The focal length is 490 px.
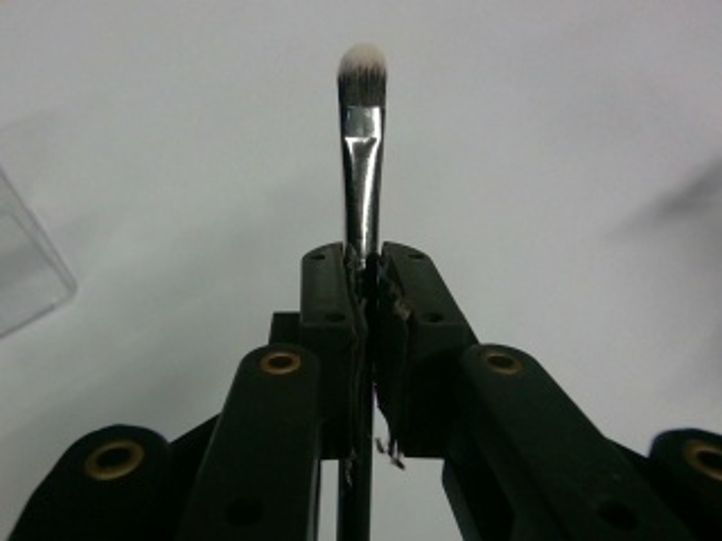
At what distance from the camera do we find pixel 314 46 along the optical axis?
0.304 m

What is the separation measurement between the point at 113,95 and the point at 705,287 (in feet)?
1.130

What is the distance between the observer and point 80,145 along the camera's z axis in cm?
23.4

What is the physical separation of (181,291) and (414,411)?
0.165 metres

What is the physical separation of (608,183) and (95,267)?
291 mm

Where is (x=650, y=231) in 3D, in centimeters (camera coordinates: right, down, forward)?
(16.8, -2.3, 30.1)

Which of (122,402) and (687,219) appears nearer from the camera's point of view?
(122,402)

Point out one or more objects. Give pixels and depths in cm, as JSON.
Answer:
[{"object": "small makeup brush", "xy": [362, 125], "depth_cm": 8.9}]

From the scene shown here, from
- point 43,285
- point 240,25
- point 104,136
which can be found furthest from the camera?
point 240,25

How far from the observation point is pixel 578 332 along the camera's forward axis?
0.259 meters

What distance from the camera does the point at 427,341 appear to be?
0.251 feet

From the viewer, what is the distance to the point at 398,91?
30.4 cm

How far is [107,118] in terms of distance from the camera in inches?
9.64

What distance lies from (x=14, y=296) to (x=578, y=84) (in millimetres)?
356

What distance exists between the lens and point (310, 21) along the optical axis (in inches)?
12.31

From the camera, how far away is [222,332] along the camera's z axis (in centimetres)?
21.3

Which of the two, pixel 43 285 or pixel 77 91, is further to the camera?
pixel 77 91

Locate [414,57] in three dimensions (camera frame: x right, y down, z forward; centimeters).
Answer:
(3.4, -13.8, 32.1)
